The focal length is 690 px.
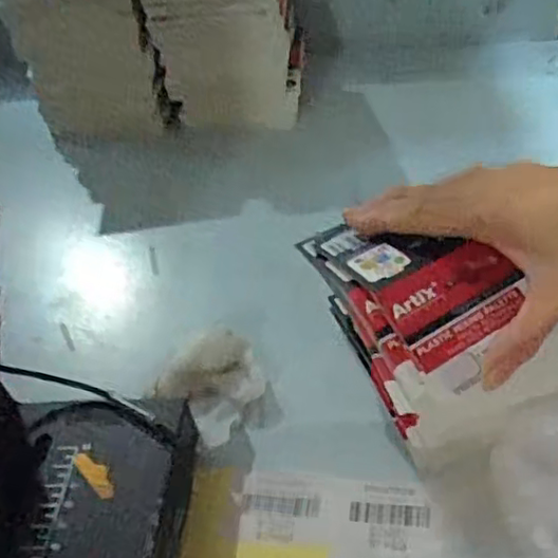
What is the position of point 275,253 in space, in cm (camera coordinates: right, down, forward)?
(-0.1, -1.9, 50.9)

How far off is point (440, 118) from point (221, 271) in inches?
10.85

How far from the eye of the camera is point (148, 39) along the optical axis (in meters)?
0.582

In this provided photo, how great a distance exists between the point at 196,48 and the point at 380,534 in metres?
0.413

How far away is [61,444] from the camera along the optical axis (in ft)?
1.228

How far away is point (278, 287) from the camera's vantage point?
0.495 meters

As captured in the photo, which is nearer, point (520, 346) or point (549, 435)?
point (520, 346)

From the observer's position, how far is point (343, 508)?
375mm

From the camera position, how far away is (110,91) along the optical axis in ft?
2.014

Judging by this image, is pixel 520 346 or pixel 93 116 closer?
pixel 520 346

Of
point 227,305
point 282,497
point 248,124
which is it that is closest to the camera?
point 282,497

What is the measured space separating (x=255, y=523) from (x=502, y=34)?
20.89 inches

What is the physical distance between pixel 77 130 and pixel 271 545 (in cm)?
41.6

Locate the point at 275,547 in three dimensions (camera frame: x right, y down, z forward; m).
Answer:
(0.000, 0.141, 0.369)

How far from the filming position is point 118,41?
584mm

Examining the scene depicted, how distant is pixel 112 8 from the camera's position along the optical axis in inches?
22.28

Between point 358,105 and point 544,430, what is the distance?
1.253 ft

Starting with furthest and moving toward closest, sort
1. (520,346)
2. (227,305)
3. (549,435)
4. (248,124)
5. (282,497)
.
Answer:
(248,124) > (227,305) > (282,497) > (549,435) > (520,346)

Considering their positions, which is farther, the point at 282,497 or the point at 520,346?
the point at 282,497

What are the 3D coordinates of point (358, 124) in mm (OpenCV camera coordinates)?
(75, -144, 631)

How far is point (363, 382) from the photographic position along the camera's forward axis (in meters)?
0.426

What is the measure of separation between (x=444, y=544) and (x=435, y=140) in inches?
15.24

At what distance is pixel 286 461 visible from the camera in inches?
15.71
